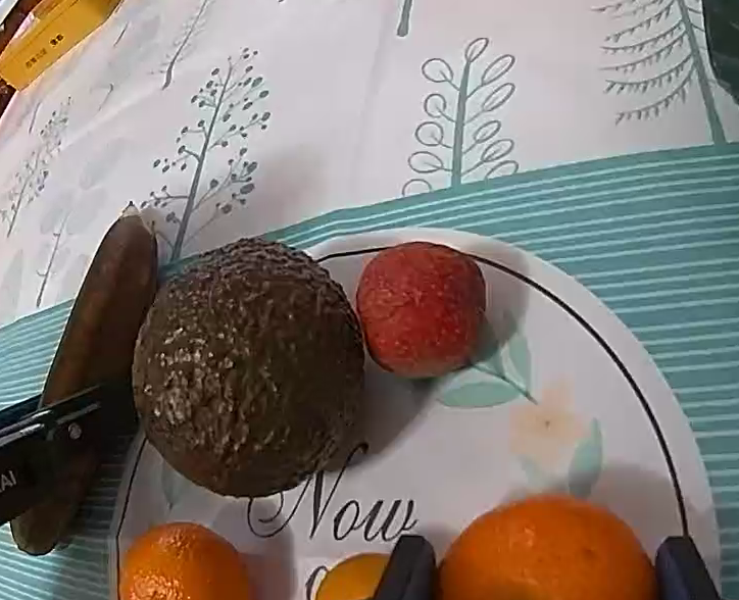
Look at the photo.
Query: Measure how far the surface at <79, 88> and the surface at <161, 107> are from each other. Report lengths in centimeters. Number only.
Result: 18.3
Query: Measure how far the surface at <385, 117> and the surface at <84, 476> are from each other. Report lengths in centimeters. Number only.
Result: 17.3
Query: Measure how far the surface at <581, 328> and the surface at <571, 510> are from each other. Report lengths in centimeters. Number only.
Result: 5.7
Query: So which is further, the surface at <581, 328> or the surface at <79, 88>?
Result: surface at <79, 88>
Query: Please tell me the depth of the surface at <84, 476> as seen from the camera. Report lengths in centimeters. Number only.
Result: 21.6
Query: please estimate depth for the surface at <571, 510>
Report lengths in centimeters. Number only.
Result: 10.4
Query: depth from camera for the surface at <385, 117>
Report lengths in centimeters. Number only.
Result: 22.3
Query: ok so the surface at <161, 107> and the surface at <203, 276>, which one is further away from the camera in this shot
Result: surface at <161, 107>
